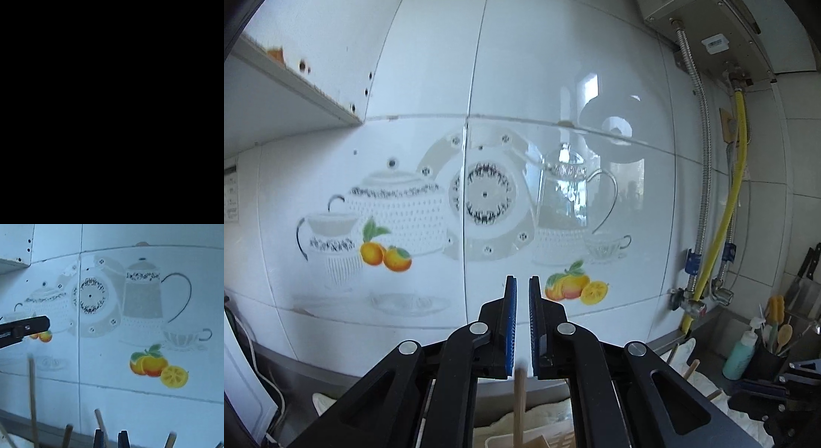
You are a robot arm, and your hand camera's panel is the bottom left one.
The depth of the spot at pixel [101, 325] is 374 millimetres.
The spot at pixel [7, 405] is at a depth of 484 millimetres.
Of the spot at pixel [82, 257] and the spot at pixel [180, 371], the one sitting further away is the spot at pixel [82, 257].
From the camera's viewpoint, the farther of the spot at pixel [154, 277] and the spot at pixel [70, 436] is the spot at pixel [70, 436].
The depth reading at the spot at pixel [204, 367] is 313 millimetres.
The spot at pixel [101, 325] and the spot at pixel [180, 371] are 155 millimetres apart.
